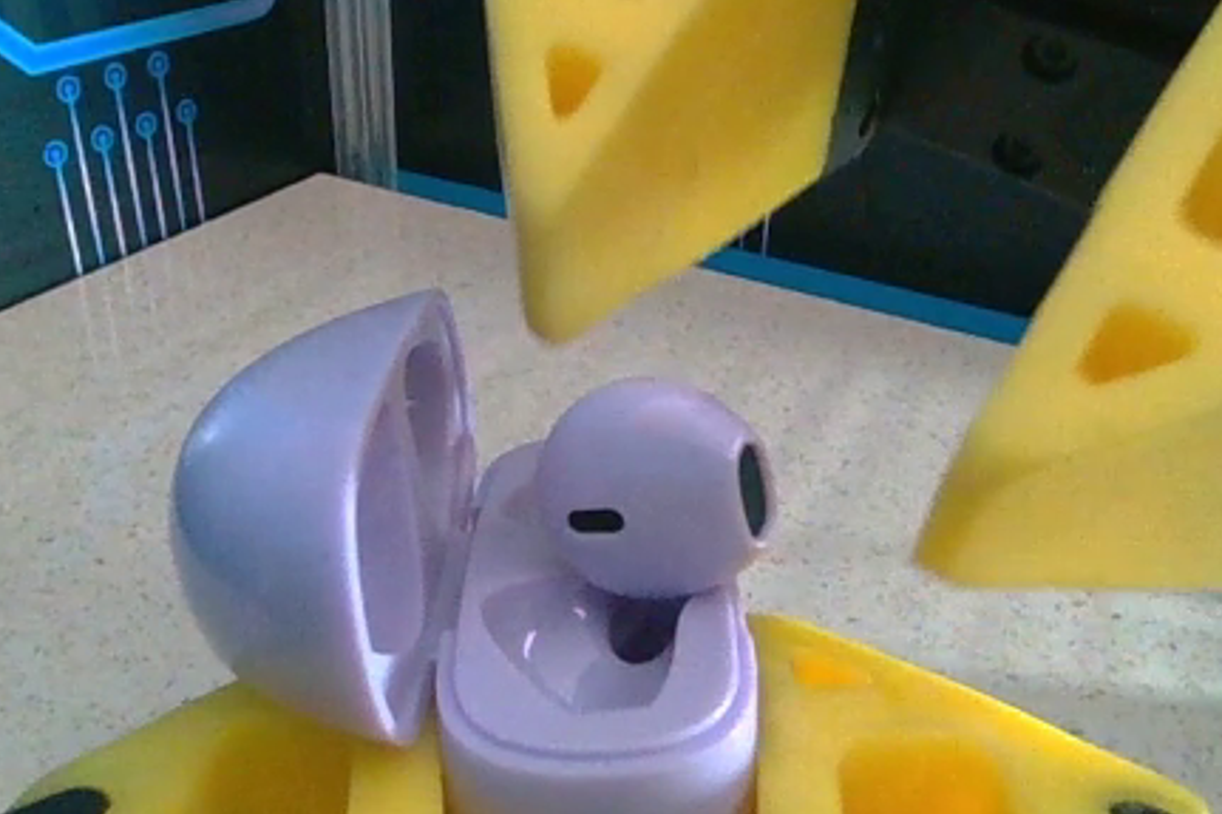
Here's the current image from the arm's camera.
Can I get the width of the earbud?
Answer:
0.015 meters
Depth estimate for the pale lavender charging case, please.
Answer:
0.060 meters
